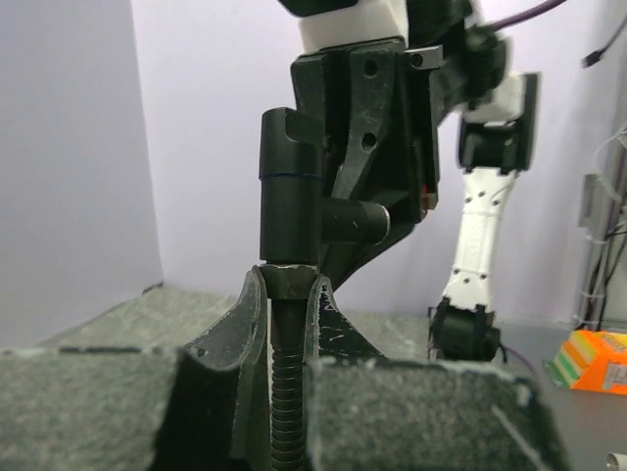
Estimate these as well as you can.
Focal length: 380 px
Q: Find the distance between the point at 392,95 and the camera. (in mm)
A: 186 millimetres
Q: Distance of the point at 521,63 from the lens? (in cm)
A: 70.8 centimetres
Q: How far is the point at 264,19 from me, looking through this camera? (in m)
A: 0.808 metres
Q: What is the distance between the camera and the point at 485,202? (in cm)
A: 51.9 centimetres
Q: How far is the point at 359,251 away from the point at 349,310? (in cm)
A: 69.5 centimetres
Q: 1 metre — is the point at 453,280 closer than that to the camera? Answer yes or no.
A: yes
